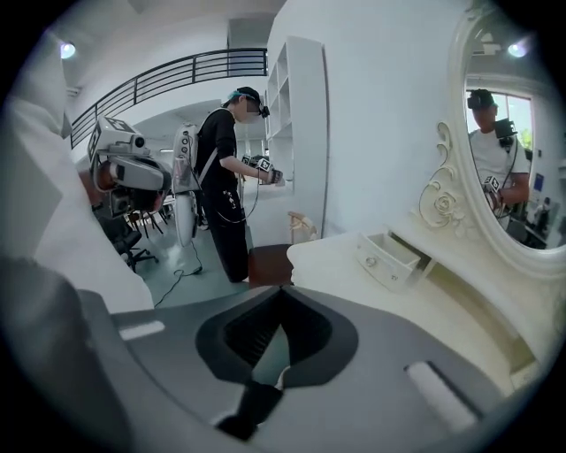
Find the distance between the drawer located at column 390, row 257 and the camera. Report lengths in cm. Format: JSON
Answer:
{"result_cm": 26.7}
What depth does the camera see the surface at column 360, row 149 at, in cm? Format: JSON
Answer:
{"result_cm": 59.3}
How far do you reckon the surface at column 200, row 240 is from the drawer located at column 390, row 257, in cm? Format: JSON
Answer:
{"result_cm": 226.9}
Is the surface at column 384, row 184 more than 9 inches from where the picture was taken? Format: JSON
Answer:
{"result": true}
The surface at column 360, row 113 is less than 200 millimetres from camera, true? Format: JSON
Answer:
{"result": false}
